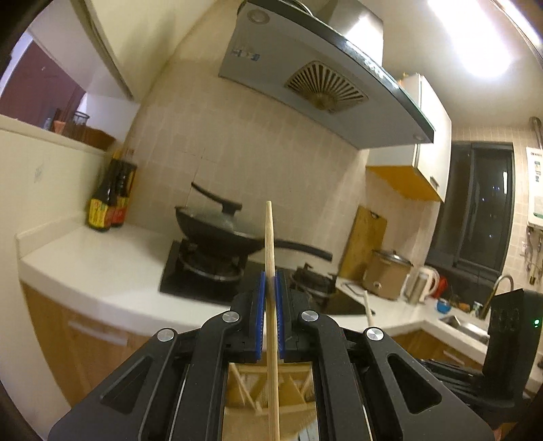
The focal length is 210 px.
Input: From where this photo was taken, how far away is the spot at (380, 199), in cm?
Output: 126.9 centimeters.
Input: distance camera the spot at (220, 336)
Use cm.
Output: Somewhere near 6.9 centimeters.
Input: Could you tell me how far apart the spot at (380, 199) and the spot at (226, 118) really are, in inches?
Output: That's roughly 42.7 inches.
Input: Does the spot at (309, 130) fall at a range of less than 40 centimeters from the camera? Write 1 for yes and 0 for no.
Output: 0
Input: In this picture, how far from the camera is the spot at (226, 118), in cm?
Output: Around 84.0 centimeters.
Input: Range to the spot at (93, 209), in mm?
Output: Close to 485 millimeters.
